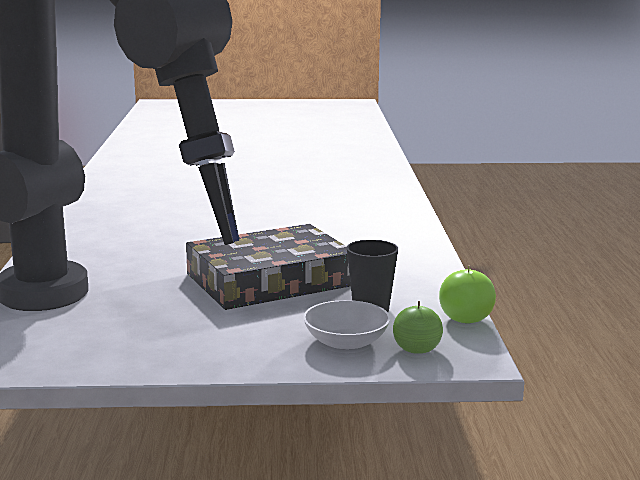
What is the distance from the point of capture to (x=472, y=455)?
2656mm

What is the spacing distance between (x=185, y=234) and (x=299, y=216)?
0.759 feet

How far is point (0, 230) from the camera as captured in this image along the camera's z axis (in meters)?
4.374

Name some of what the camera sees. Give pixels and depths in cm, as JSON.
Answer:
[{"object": "cup", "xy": [372, 271], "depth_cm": 129.5}, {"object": "box", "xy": [268, 265], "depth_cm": 136.9}]

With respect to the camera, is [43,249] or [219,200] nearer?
[219,200]

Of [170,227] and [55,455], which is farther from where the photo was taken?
[55,455]

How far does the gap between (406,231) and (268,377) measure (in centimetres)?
61.9

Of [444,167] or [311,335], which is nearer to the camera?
[311,335]

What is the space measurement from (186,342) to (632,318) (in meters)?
2.722

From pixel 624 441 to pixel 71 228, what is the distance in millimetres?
1802

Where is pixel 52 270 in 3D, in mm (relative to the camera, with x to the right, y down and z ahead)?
(-390, 45, 1358)

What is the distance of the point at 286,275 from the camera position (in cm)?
137.9

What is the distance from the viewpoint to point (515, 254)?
427.3 cm

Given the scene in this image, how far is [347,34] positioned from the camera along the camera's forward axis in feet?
9.553

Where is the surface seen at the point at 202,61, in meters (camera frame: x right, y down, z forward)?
(-0.144, -0.218, 1.138)

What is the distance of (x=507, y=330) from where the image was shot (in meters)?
3.474

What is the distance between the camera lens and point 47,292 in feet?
4.378

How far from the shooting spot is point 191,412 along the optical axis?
2.884m
